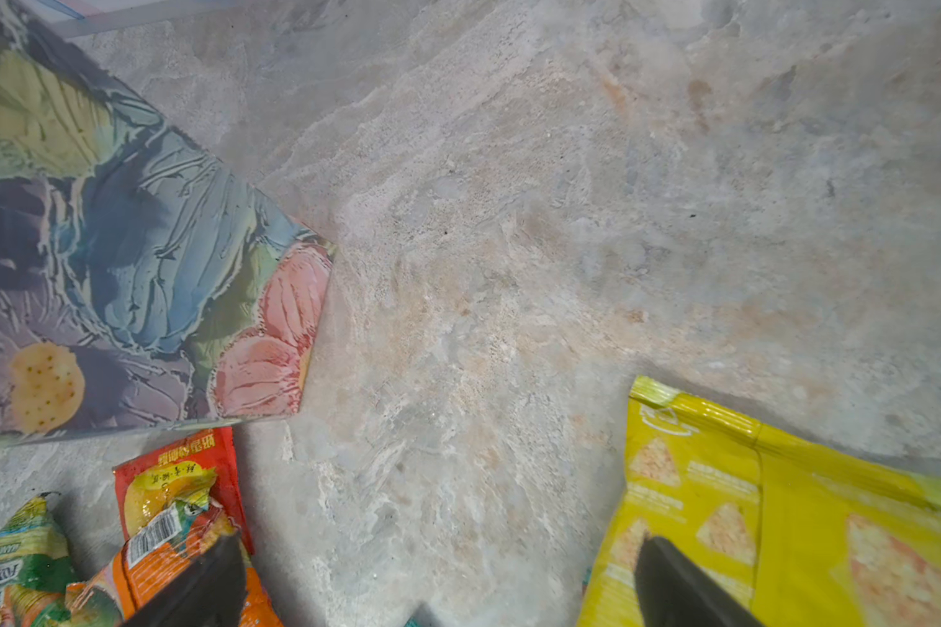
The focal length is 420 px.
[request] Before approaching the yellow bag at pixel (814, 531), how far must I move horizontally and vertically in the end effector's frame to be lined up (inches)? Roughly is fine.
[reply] 6 inches right, 2 inches down
